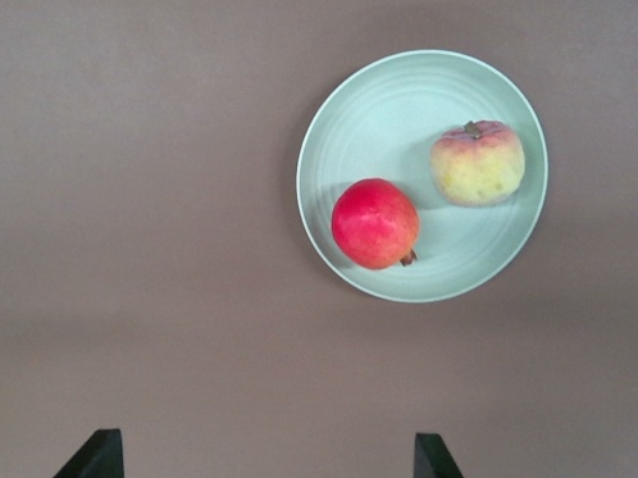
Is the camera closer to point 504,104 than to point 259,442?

yes

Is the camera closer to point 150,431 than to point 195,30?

no

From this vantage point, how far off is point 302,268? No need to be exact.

The depth of point 302,268 is 50 centimetres.

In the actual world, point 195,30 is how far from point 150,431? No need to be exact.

The 3D distance between point 195,30 and point 150,431 comes to 42 centimetres.

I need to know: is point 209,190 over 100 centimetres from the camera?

no

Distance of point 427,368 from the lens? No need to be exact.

In camera coordinates, point 427,368 has a depth of 51 centimetres.

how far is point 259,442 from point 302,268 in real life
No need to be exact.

The distance of point 302,268 from point 259,442 is about 20 centimetres.

